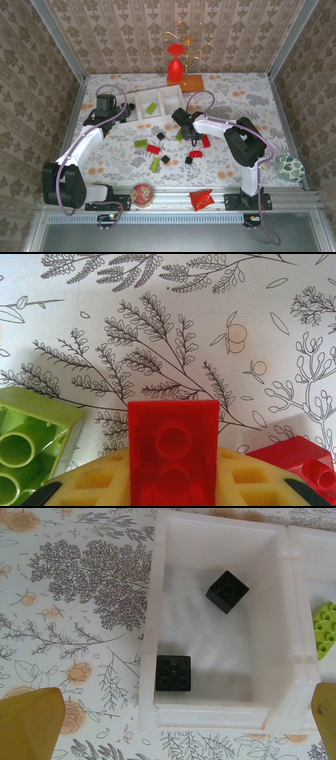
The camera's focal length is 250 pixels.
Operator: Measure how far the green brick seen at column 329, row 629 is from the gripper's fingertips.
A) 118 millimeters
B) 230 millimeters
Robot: B
